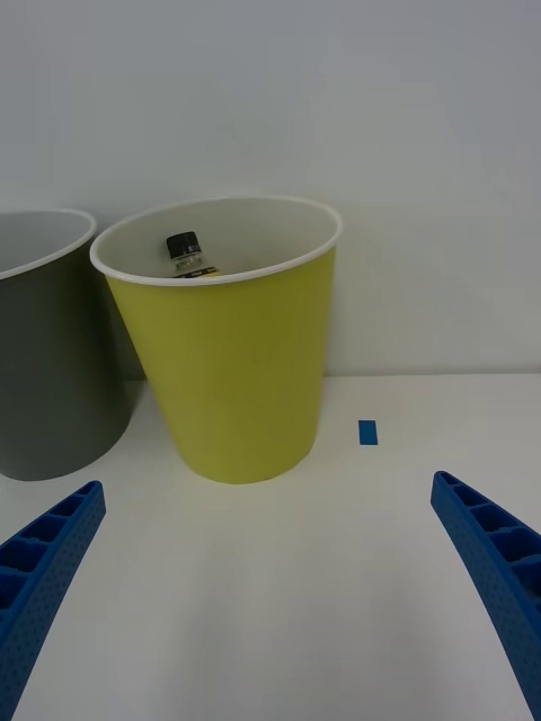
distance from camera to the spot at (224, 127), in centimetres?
41.3 centimetres
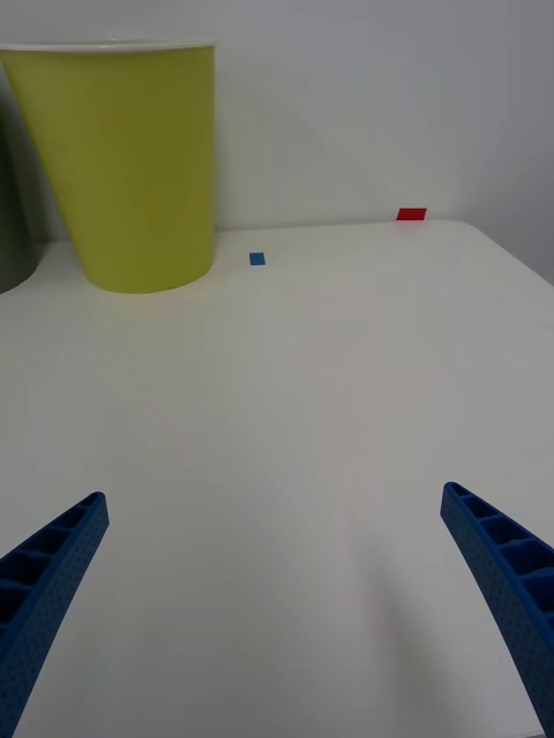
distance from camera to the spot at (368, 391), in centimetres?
37.1 centimetres
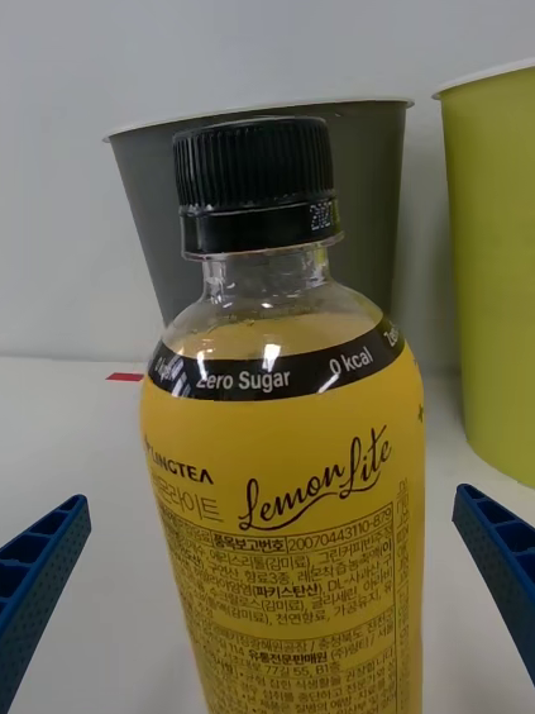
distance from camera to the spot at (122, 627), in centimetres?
23.8 centimetres
